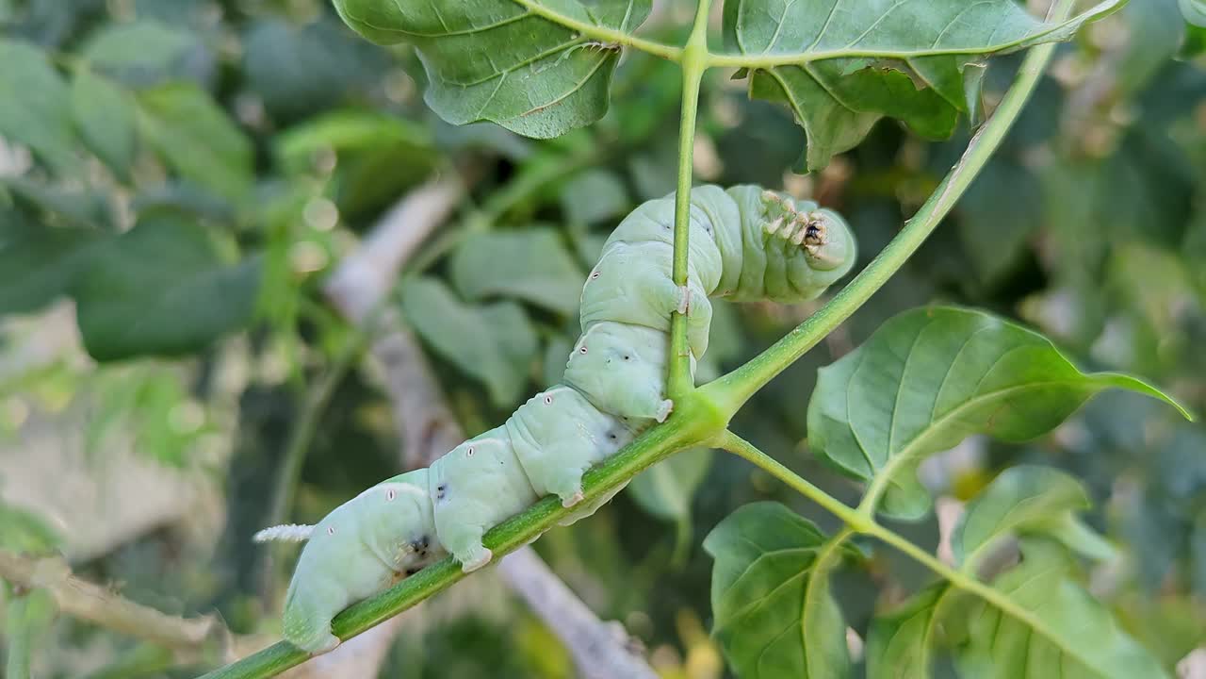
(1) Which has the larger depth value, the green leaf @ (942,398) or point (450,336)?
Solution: Point (450,336) lies farther out.
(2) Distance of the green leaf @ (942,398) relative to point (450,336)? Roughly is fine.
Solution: Roughly 9 cm.
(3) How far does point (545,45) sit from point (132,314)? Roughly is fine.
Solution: That's roughly 12 cm.
